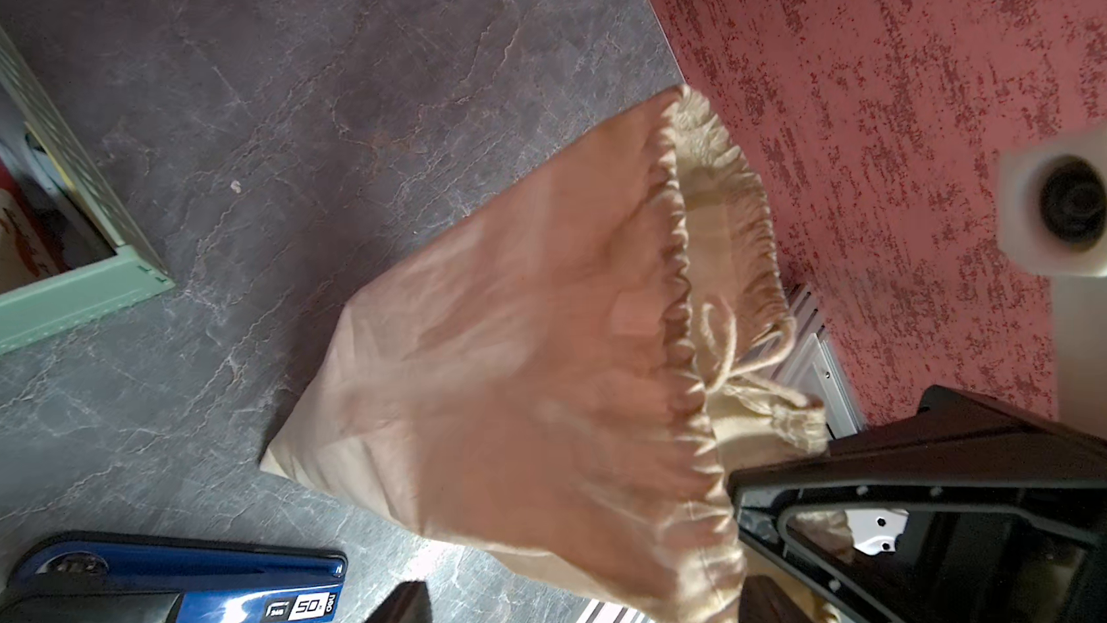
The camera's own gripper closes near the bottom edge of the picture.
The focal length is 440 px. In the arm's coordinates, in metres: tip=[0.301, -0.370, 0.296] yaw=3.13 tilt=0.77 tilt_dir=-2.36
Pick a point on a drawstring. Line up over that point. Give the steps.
Drawstring: at (722, 338)
Where the gripper would land: (429, 482)
Offset right in the image ≈ 0.042 m
Offset up in the image ≈ 0.054 m
Image right, in the arm's axes = (cos(yaw), sin(yaw)) = (cos(3.13), sin(3.13)) = (-1.000, 0.012)
Image up, in the arm's axes = (-sin(yaw), cos(yaw)) = (-0.012, -1.000)
Move = offset right * image right + offset up * image up = 0.042 * (-1.000, 0.012) + 0.054 * (-0.012, -1.000) = (-0.043, -0.053) m
Goal = tip + move = (0.301, -0.370) + (-0.043, -0.053) = (0.258, -0.423) m
Length of the move = sqrt((-0.043)^2 + (-0.053)^2) = 0.068 m
Lined up before moving (within 0.02 m)? 0.068 >= 0.02, so no
